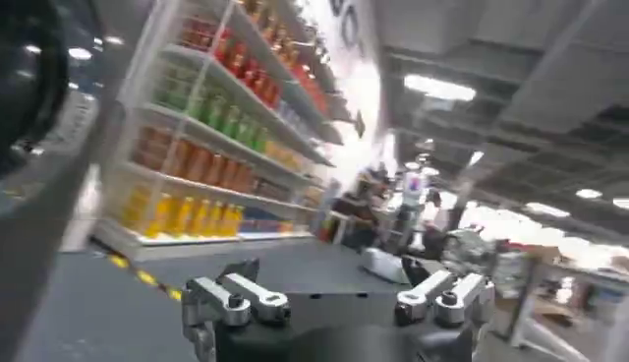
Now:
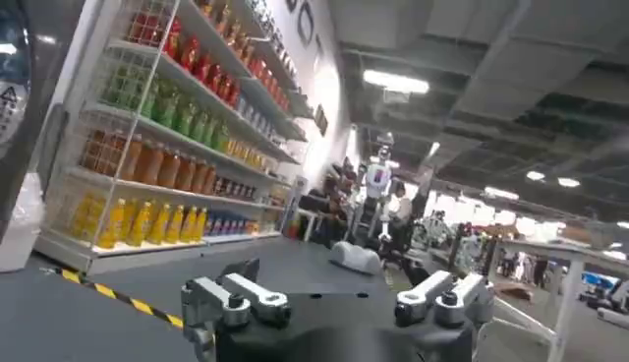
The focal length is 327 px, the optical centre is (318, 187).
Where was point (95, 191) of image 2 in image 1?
[143, 184]
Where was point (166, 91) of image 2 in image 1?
[212, 94]
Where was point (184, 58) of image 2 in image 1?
[230, 62]
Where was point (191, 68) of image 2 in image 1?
[236, 72]
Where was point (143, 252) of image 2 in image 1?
[183, 244]
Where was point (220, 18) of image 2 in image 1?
[267, 24]
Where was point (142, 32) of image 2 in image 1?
[194, 38]
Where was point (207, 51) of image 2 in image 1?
[253, 56]
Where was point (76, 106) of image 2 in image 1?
[132, 105]
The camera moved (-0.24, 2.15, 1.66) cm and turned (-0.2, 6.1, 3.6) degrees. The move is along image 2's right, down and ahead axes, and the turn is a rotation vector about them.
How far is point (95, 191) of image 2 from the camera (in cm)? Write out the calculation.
In image 1: (143, 184)
Lens distortion: small
With the camera's turn undone = (143, 184) rotated by (0.2, -6.1, -3.6) degrees = (95, 195)
Disparity in y = 195 - 191 = 4 px, too small to triangulate
Depth by eye ≈ 151.9 cm
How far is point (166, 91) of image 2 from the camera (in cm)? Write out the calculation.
In image 1: (212, 94)
Lens distortion: small
With the camera's turn undone = (212, 94) rotated by (0.2, -6.1, -3.6) degrees = (166, 97)
Disparity in y = 97 - 91 = 6 px, too small to triangulate
Depth by eye ≈ 170.2 cm
